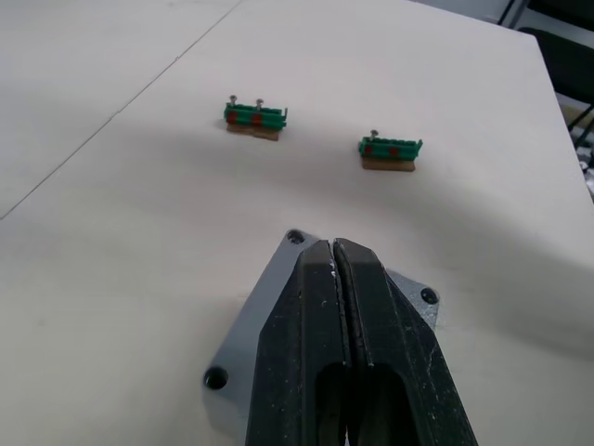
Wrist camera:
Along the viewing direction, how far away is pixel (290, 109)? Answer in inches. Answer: roughly 13.0 in
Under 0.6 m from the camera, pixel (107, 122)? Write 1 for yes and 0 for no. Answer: 1
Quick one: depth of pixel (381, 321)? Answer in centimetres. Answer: roughly 6.3 cm
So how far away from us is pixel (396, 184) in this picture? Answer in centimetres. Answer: roughly 28.6 cm
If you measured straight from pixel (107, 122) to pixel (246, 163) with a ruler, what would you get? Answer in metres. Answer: roughly 0.118 m
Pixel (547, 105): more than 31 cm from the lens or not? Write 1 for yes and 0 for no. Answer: 1
